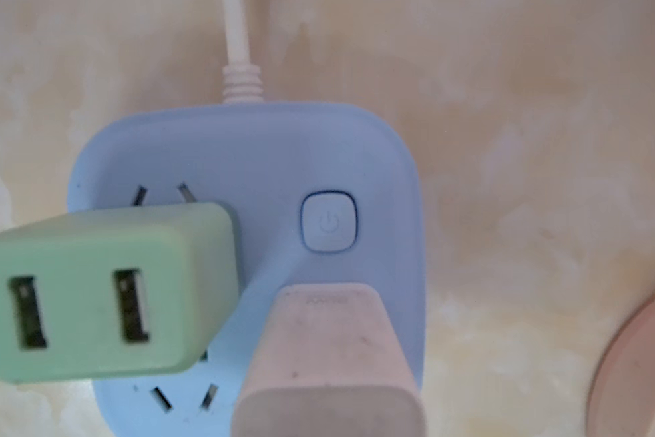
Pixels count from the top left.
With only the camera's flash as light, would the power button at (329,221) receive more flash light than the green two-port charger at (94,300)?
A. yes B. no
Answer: B
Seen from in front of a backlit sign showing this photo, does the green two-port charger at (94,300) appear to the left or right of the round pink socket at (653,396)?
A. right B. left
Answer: B
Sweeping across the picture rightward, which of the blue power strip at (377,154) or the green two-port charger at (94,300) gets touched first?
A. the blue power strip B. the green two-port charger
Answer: B
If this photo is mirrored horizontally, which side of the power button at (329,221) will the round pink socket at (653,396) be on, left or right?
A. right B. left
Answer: B
